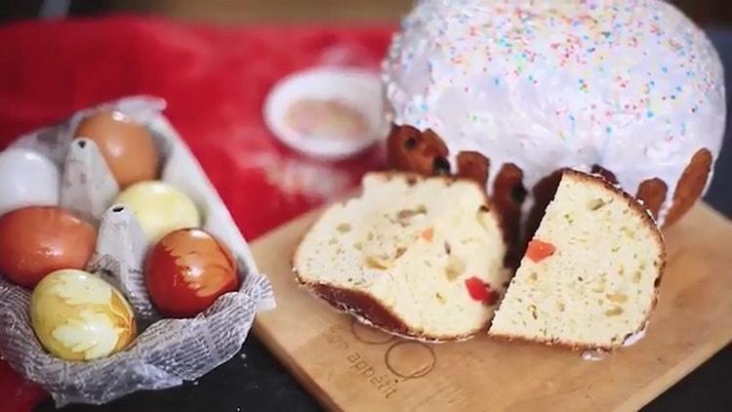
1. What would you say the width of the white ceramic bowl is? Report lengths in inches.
2.8 inches.
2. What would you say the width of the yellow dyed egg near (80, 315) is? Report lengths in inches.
1.6 inches.
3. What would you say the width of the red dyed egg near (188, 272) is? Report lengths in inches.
1.7 inches.
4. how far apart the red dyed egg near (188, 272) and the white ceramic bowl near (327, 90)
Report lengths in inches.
10.4 inches.
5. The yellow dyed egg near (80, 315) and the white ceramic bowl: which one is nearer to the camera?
The yellow dyed egg.
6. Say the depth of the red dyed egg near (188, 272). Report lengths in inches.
31.1 inches.
